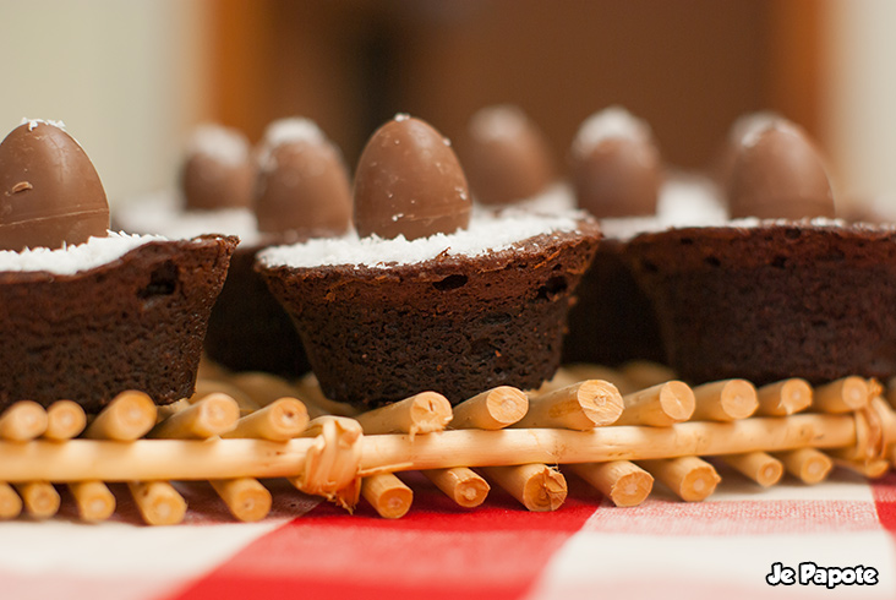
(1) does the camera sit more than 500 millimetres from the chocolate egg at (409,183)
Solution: nope
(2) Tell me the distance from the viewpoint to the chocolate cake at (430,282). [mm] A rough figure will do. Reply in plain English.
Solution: Its depth is about 274 millimetres.
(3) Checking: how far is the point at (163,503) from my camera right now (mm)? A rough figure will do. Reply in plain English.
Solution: Around 253 millimetres.
